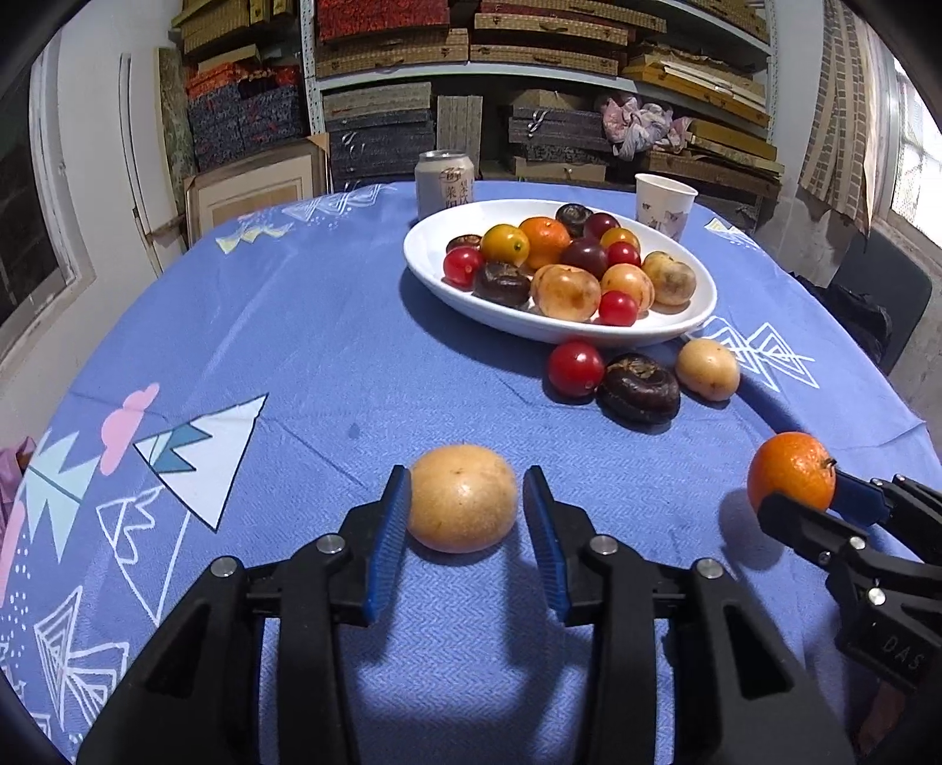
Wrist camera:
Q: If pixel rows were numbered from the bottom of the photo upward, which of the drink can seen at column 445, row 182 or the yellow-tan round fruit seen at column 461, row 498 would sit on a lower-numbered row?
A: the yellow-tan round fruit
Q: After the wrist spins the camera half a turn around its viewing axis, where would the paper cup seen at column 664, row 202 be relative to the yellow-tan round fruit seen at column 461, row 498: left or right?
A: left
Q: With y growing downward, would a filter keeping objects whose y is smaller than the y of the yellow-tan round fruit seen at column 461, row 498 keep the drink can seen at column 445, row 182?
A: yes
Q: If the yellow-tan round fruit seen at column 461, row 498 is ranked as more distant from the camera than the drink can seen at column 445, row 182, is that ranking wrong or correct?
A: wrong
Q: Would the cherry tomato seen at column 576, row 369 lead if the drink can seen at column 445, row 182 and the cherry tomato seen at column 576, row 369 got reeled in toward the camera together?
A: yes
